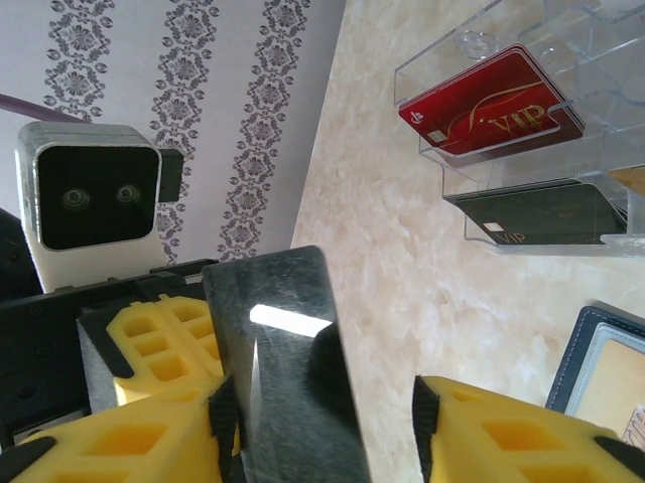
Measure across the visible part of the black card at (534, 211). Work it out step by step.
Physical span ≈ 8.3 cm
Endpoints: (464, 211), (619, 211)
Span in the image = 619 − 464 = 155 px
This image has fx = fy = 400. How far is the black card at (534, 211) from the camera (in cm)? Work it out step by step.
Depth = focal length × physical span ÷ span in the image = 400 × 8.3 ÷ 155 = 21.4 cm
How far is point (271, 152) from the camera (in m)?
0.669
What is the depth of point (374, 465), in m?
0.370
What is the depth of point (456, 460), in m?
0.065
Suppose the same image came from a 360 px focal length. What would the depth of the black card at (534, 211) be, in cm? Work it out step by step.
Depth = focal length × physical span ÷ span in the image = 360 × 8.3 ÷ 155 = 19.3 cm
